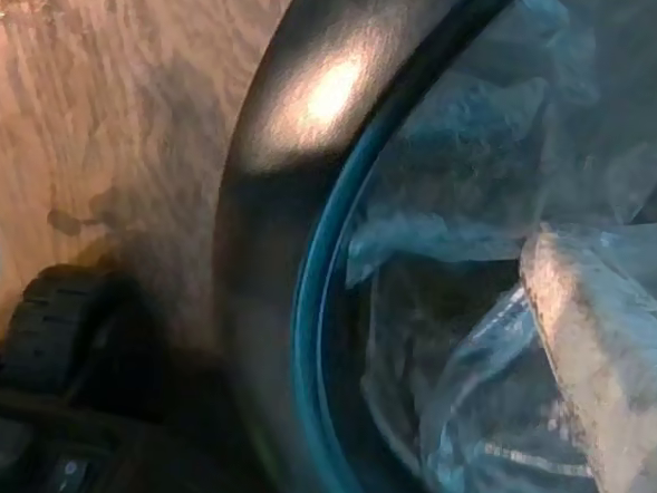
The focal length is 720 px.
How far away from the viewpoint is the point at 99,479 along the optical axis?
1.212 feet

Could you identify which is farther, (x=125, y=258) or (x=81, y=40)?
(x=125, y=258)

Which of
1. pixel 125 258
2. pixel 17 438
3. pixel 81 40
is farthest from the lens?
pixel 125 258

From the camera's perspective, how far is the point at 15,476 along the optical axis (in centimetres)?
36.6

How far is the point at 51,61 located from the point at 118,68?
51mm

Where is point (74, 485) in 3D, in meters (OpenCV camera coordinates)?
(-0.137, 0.129, 0.364)

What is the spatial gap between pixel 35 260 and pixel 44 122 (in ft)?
0.45

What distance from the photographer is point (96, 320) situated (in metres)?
0.50

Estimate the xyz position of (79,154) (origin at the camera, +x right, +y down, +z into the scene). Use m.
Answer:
(-0.184, -0.068, 0.513)

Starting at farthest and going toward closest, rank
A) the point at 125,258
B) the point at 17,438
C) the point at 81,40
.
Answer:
the point at 125,258
the point at 81,40
the point at 17,438

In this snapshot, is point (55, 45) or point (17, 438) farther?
point (55, 45)

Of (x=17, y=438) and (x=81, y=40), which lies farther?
(x=81, y=40)

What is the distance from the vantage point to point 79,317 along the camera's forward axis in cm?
48.4

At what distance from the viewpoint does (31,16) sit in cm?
46.0

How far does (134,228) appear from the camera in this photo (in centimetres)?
54.2

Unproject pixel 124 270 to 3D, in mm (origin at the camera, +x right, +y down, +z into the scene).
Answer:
(-168, 20, 571)

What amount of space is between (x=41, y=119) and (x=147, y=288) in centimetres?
15.8

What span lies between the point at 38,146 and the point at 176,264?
0.14m

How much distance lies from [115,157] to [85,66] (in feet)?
0.23

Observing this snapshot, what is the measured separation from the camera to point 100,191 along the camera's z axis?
52.9 centimetres

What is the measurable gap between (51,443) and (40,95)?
24.9 cm

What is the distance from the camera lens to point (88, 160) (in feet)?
1.69

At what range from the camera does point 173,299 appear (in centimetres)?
57.5
